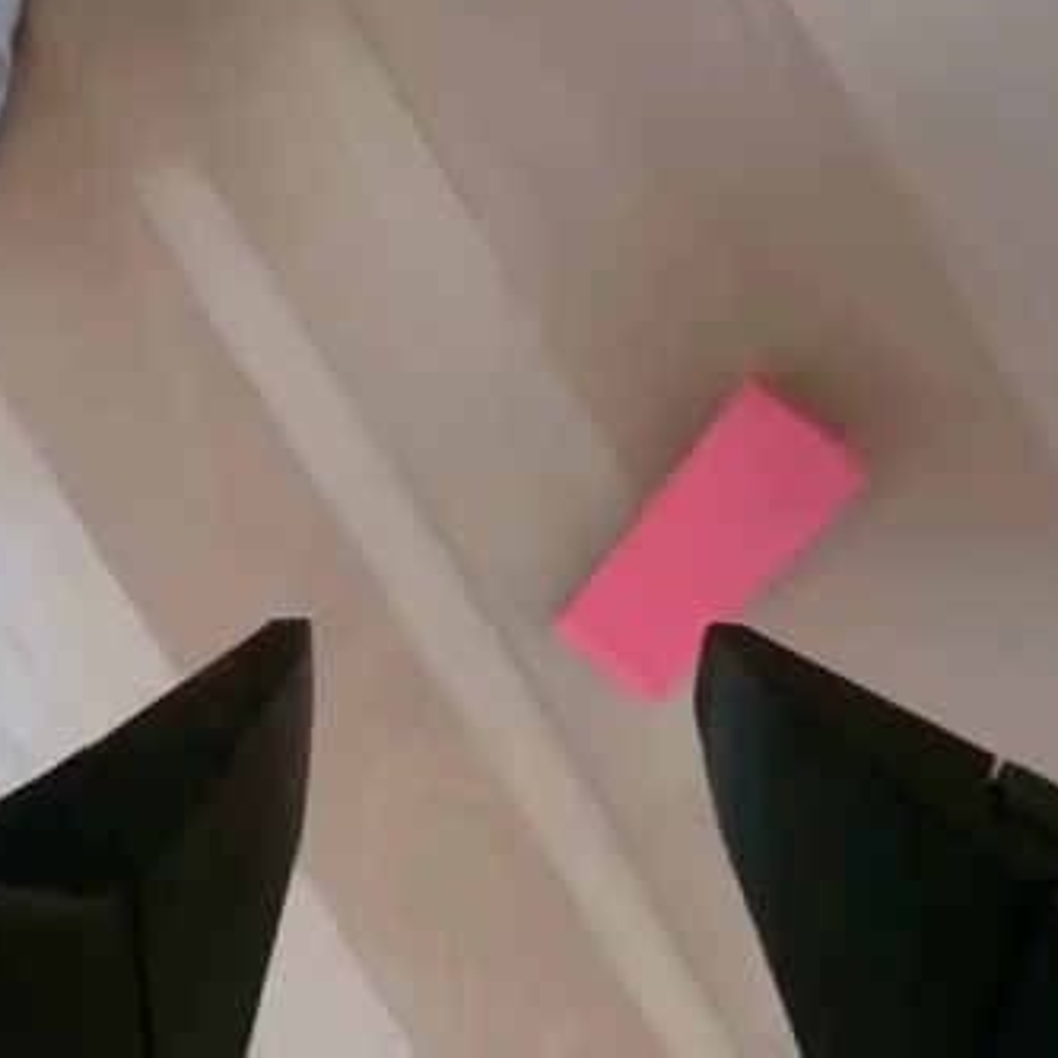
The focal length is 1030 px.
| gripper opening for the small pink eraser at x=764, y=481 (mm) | 20 |
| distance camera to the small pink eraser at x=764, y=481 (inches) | 5 |
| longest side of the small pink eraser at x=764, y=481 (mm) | 47 |
